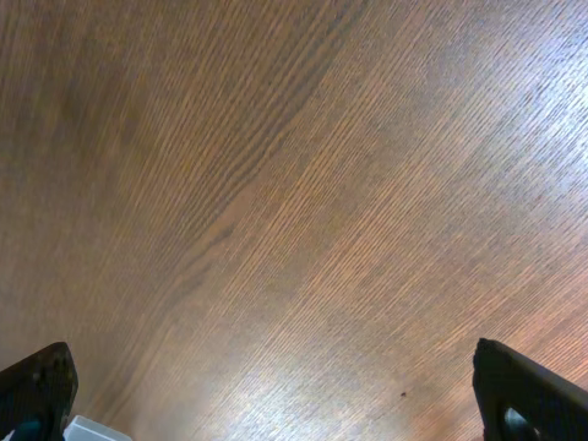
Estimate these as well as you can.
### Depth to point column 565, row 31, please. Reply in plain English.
In this image, the depth of point column 565, row 31 is roughly 0.215 metres.

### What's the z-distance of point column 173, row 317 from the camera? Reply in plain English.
From the viewpoint of this photo, point column 173, row 317 is 0.312 metres away.

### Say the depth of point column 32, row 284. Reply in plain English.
From the viewpoint of this photo, point column 32, row 284 is 0.304 metres away.

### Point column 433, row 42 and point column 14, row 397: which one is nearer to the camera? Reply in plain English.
Looking at point column 433, row 42 and point column 14, row 397, what sits nearer the lens is point column 14, row 397.

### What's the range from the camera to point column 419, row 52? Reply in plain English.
Measured from the camera, point column 419, row 52 is 0.221 metres away.

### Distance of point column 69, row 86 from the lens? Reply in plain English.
Point column 69, row 86 has a depth from the camera of 0.235 metres.

